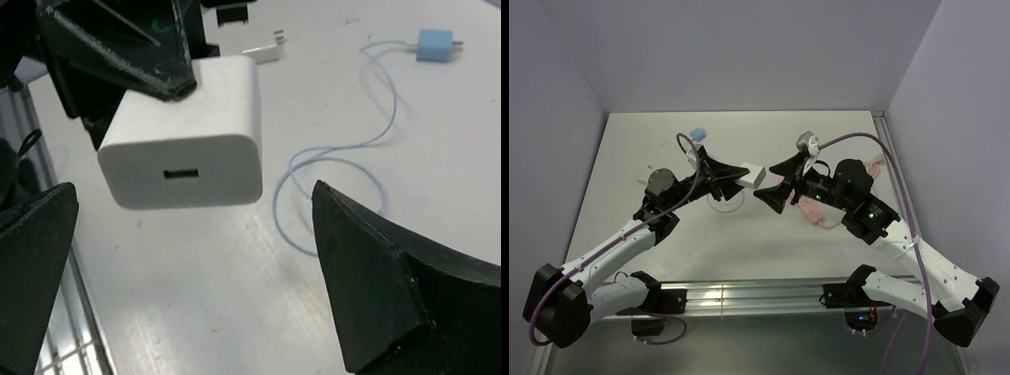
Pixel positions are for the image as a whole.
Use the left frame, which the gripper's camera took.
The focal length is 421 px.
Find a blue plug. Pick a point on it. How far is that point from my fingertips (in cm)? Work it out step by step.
Where the fingertips would meet: pixel (191, 193), depth ≈ 14.9 cm
Blue plug: pixel (436, 46), depth ≈ 57.1 cm
Forward = object depth - fingertip depth = 57.1 - 14.9 = 42.2 cm
Right of the fingertips ≈ 32.1 cm
Down from the fingertips ≈ -14.9 cm
Straight-line distance = √(forward² + right² + down²) = √(42.2² + 32.1² + (-14.9)²) = 55.1 cm
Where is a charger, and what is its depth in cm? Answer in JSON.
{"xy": [189, 138], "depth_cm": 13.0}
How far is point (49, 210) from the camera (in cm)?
12.6
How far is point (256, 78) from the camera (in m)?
0.166
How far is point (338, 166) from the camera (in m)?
0.523
